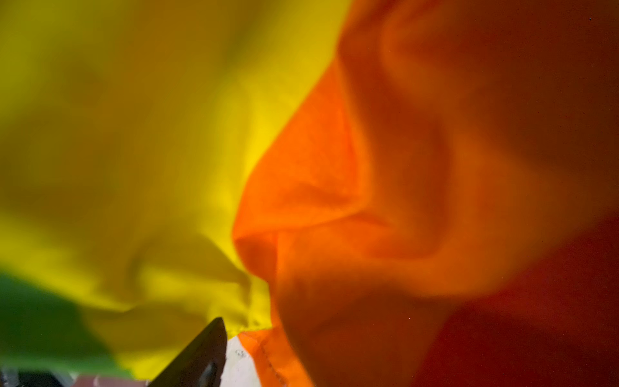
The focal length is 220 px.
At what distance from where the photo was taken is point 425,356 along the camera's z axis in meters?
0.079

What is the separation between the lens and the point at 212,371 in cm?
8.2

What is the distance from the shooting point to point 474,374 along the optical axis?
116mm

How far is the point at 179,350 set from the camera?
13.7 cm

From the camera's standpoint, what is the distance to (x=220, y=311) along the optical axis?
14.0 centimetres

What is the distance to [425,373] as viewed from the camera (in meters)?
0.080

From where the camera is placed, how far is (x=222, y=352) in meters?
0.089

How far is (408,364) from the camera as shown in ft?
0.413

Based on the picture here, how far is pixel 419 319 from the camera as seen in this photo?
12.7 centimetres
